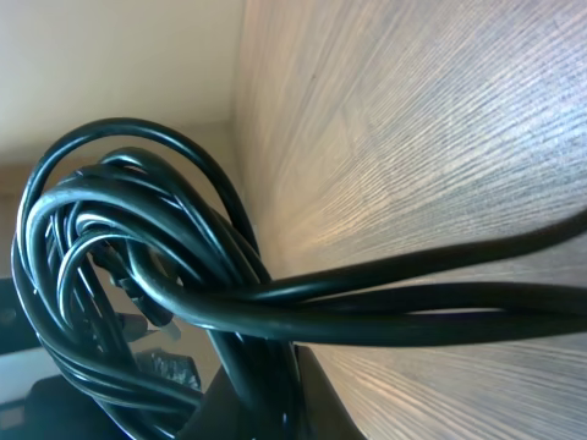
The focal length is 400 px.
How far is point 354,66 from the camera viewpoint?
300 mm

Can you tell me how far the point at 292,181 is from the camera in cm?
51.6

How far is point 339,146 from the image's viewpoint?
352mm

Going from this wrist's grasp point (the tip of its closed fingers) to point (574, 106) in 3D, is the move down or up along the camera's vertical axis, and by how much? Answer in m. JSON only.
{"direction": "up", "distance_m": 0.075}

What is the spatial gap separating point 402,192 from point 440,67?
0.274ft

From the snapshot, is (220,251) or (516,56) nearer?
(220,251)

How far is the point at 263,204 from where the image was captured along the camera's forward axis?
2.375 feet

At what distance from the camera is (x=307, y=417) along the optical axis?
62mm

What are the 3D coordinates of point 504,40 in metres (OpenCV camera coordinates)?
(0.088, -0.075, 0.168)

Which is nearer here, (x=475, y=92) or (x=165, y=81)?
(x=475, y=92)

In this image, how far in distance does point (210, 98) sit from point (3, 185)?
50.4 cm

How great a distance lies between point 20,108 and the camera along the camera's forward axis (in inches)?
27.94

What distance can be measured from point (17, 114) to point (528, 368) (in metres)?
0.88

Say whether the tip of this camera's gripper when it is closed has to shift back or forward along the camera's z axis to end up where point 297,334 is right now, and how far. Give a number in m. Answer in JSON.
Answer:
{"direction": "back", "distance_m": 0.029}

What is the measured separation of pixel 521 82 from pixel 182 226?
0.505ft

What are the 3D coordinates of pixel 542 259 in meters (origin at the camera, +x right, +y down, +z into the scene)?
(0.104, 0.017, 0.170)

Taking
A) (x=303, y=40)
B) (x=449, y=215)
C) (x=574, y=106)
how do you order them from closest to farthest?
1. (x=574, y=106)
2. (x=449, y=215)
3. (x=303, y=40)

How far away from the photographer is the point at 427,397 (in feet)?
0.93

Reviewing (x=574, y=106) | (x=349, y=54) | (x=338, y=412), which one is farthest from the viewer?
(x=349, y=54)

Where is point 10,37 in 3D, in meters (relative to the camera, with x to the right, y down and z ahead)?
(-0.412, -0.266, 0.552)

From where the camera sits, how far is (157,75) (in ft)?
2.33

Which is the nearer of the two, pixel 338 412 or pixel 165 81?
pixel 338 412

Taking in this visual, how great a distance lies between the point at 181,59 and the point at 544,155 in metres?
0.66

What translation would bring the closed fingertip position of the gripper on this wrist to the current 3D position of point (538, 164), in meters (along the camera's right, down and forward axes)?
(0.104, -0.057, 0.069)

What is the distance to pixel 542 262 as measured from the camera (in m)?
0.17

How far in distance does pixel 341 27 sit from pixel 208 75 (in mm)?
501

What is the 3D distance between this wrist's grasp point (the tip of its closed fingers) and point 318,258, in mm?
377
